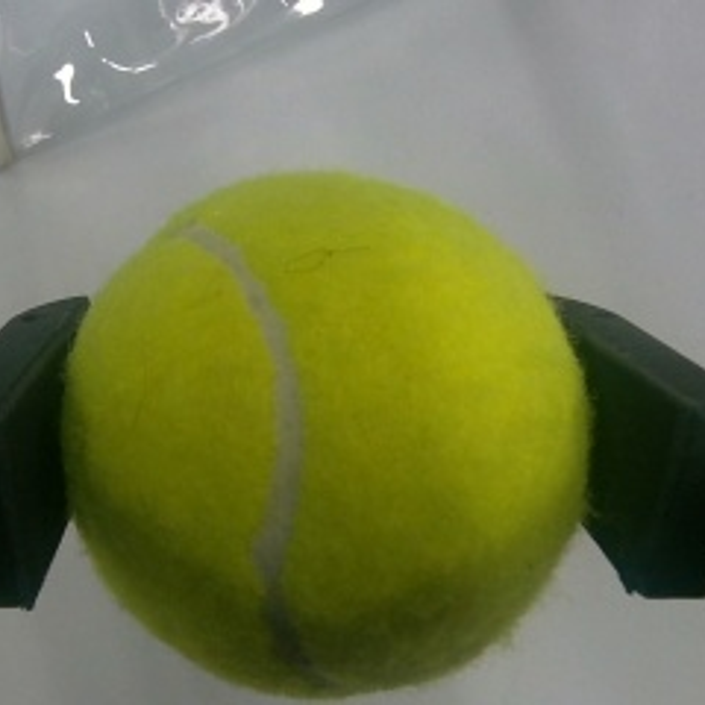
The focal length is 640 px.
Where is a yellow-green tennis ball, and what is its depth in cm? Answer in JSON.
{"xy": [327, 418], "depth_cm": 6.6}
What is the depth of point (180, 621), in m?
0.07
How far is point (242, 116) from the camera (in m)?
0.22
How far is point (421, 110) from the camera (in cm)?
21.5
